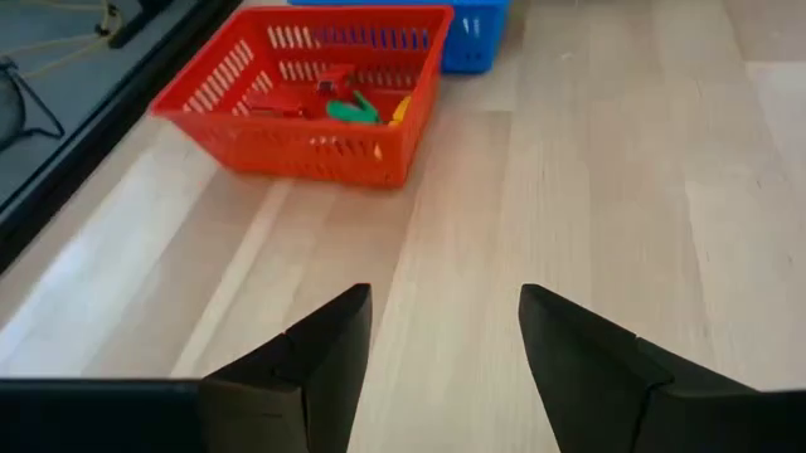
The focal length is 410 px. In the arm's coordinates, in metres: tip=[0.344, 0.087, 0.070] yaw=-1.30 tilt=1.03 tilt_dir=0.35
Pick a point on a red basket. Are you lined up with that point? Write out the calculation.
Red basket: at (302, 95)
Spot straight below the gripper: (455, 391)
Offset right in the picture ≈ -0.097 m
Offset up in the picture ≈ 0.215 m
Picture right, in the arm's axes = (cos(yaw), sin(yaw)) = (cos(-1.30), sin(-1.30)) = (0.267, -0.964)
Picture up, in the arm's axes = (-sin(yaw), cos(yaw)) = (0.964, 0.267)
Move = offset right · picture right + offset up · picture up = -0.097 · (0.267, -0.964) + 0.215 · (0.964, 0.267) = (0.181, 0.151) m
Goal = tip + move = (0.344, 0.087) + (0.181, 0.151) = (0.525, 0.238) m
Distance to move = √(0.181² + 0.151²) = 0.236 m
Lined up (within 0.02 m)? 0.236 ≥ 0.02, so no
